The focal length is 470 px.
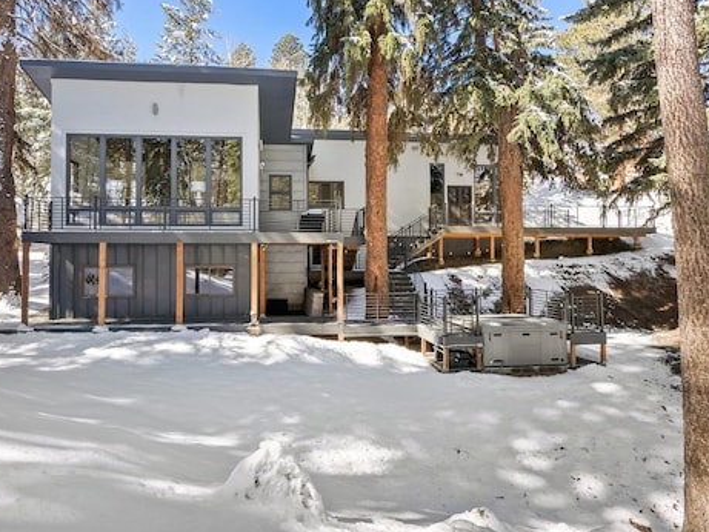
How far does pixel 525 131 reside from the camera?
1223cm

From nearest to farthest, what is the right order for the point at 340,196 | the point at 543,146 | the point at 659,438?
1. the point at 659,438
2. the point at 543,146
3. the point at 340,196

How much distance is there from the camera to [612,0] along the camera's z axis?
1393 cm

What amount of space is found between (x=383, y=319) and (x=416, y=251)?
6.78m

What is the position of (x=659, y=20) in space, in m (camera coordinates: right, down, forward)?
(3.00, -2.44, 4.81)

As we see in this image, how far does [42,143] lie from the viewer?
25.1 metres

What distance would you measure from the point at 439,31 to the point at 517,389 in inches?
392

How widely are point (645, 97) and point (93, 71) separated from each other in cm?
1487

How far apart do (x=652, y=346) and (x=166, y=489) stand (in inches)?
518

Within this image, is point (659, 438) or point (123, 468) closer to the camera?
point (123, 468)

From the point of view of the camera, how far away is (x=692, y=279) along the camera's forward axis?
15.6 ft

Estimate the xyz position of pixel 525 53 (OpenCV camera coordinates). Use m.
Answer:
(4.60, -5.81, 12.97)

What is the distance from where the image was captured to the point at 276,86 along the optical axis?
12.6 metres

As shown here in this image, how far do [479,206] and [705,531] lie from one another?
20081 mm

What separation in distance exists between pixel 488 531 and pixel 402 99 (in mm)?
11167

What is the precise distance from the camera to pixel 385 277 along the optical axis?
13.4m

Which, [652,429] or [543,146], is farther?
[543,146]

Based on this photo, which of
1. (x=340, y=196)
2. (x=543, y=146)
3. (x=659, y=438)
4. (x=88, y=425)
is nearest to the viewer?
(x=88, y=425)

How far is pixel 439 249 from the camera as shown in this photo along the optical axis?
18901 millimetres

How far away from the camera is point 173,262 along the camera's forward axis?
40.5 feet

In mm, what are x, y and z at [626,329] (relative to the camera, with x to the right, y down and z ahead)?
(8504, 1973, 15589)

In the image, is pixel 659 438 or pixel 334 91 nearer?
pixel 659 438

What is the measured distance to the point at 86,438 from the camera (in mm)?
4786
